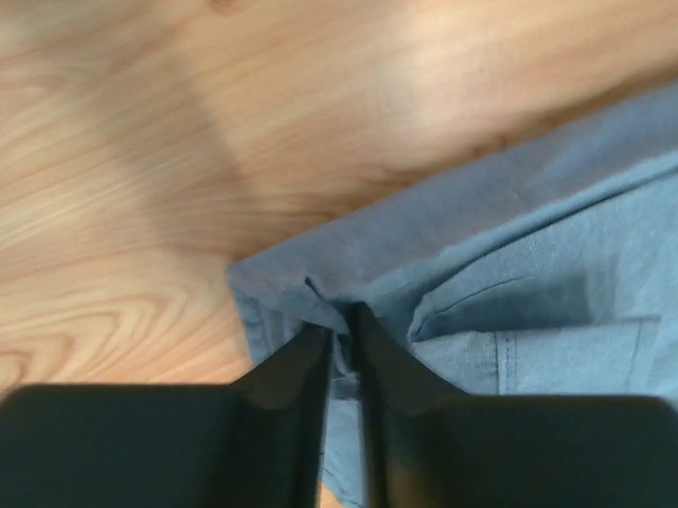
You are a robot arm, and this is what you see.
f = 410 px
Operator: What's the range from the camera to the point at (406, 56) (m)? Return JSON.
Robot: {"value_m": 0.121}
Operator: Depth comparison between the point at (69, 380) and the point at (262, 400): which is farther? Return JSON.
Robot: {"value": "point at (69, 380)"}
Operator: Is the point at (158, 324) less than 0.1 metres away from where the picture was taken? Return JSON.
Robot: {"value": false}
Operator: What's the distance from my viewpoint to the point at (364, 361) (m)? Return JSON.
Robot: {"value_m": 0.103}
